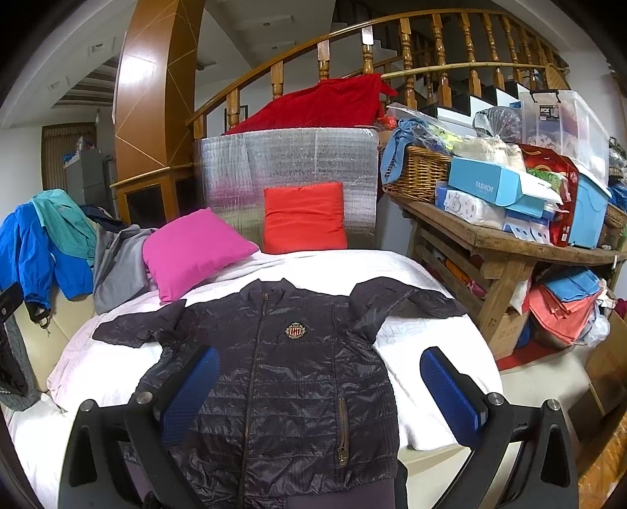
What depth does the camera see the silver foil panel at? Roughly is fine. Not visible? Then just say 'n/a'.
1171 millimetres.

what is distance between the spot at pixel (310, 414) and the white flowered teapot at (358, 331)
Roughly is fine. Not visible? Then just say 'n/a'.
n/a

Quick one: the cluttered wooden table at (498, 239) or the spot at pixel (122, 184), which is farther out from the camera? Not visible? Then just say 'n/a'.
The spot at pixel (122, 184).

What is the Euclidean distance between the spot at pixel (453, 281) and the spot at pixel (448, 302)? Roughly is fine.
462 millimetres.

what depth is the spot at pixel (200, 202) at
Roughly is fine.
1259 millimetres.

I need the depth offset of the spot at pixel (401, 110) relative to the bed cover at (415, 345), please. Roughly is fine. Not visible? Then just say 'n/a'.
181 millimetres.

